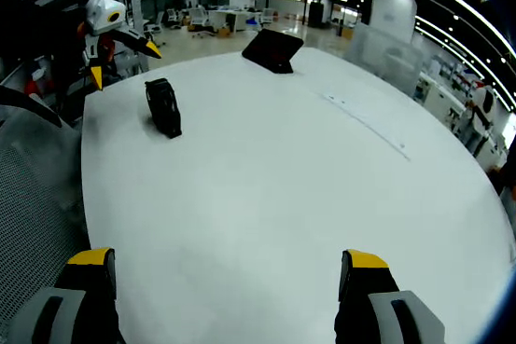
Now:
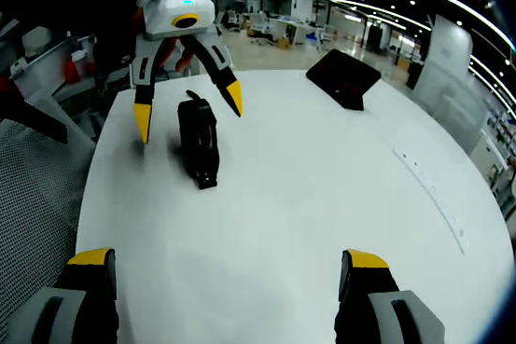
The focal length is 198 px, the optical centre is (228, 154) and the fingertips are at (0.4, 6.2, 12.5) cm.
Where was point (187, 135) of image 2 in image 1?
[154, 103]
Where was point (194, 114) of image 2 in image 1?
[158, 86]
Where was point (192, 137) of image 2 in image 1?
[159, 102]
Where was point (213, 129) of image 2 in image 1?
[173, 94]
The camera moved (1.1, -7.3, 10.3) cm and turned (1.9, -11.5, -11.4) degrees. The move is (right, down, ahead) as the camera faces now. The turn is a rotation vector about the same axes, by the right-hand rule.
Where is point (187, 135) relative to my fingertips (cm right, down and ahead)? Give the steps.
Match in image 1: (154, 103)
Lens distortion: too large to triangulate
Depth by eye ~ 24.5 cm
Right of the camera = (x - centre x) * depth / focal length = (187 - 228) * 24.5 / 198 = -5.1 cm
Down from the camera = (y - centre y) * depth / focal length = (135 - 154) * 24.5 / 198 = -2.4 cm
From the fingertips = (right, down, depth) - fingertips = (-5.1, -2.4, 24.5) - (0.4, 6.2, 12.5) = (-5.5, -8.6, 12.0) cm
Between the fingers? no
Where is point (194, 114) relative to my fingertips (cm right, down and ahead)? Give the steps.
Match in image 1: (158, 86)
Lens distortion: too large to triangulate
Depth by eye ~ 24.0 cm
Right of the camera ~ -4.2 cm
Down from the camera ~ -5.0 cm
From the fingertips = (right, down, depth) - fingertips = (-4.2, -5.0, 24.0) - (0.4, 6.2, 12.5) = (-4.6, -11.2, 11.5) cm
Between the fingers? no
